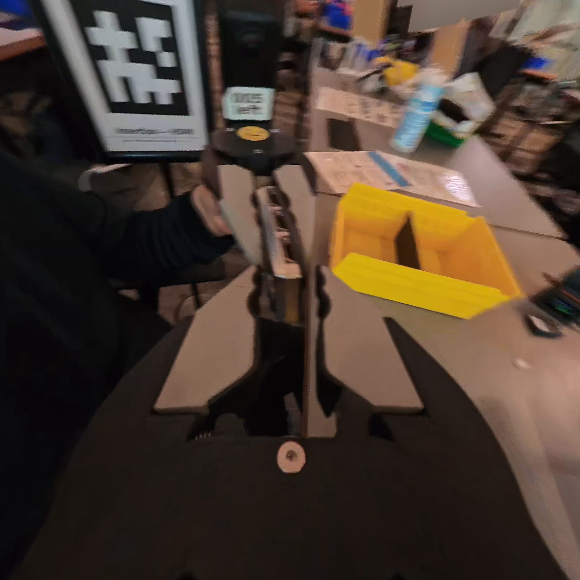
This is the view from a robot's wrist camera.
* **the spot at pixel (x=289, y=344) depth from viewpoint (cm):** 50.9
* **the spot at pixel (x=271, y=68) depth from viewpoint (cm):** 18.5
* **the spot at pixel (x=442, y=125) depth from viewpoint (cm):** 85.3
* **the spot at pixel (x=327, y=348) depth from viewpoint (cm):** 8.0
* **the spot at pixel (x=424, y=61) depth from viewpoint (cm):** 153.8
